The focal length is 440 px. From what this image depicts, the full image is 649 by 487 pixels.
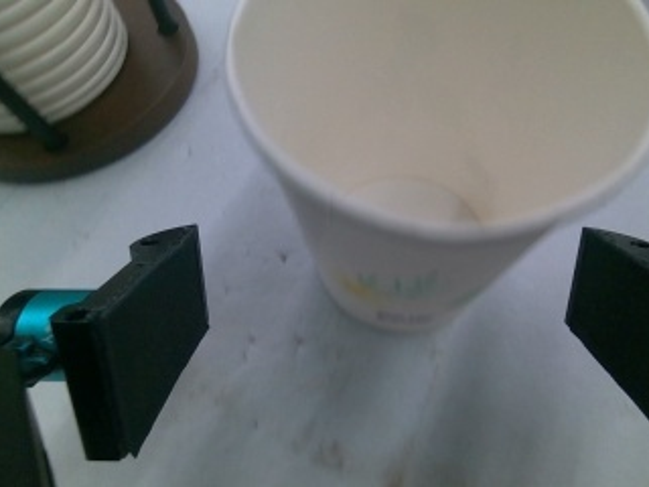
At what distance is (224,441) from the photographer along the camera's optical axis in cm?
11.9

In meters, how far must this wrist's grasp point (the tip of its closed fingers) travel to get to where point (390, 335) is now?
0.026

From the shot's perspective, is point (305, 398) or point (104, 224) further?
point (104, 224)

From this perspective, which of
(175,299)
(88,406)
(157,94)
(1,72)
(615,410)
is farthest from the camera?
(157,94)

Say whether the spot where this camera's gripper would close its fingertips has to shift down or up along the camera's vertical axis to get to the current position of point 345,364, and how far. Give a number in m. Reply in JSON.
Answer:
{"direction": "down", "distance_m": 0.027}

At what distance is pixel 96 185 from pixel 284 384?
0.100m

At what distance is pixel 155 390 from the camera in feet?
0.257

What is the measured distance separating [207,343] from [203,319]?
0.110 ft

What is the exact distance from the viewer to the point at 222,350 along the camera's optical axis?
0.131 m

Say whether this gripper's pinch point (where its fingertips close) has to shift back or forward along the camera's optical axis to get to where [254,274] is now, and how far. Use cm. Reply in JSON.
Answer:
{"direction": "forward", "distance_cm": 2.8}

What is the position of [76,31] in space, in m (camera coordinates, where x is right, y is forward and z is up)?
(-0.083, 0.150, 0.071)

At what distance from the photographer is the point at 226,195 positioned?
156 millimetres

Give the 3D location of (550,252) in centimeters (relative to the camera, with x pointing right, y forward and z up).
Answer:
(7.3, 13.8, -0.3)

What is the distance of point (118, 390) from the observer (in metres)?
0.068

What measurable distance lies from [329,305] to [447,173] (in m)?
0.057

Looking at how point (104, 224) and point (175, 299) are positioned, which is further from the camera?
point (104, 224)

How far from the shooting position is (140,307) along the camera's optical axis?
75 millimetres

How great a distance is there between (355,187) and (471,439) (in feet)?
0.276

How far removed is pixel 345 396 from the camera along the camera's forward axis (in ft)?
0.401

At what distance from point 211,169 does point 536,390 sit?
5.03 inches

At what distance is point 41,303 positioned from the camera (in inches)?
3.06

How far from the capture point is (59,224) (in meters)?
0.155

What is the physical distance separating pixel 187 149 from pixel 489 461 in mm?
143

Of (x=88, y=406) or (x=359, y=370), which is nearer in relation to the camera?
(x=88, y=406)

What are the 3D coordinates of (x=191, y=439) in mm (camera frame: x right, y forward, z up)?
(-36, 120, -53)

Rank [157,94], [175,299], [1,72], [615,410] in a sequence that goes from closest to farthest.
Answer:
[175,299] < [615,410] < [1,72] < [157,94]

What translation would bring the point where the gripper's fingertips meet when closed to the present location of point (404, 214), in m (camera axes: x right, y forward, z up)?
(0.012, 0.035, 0.017)
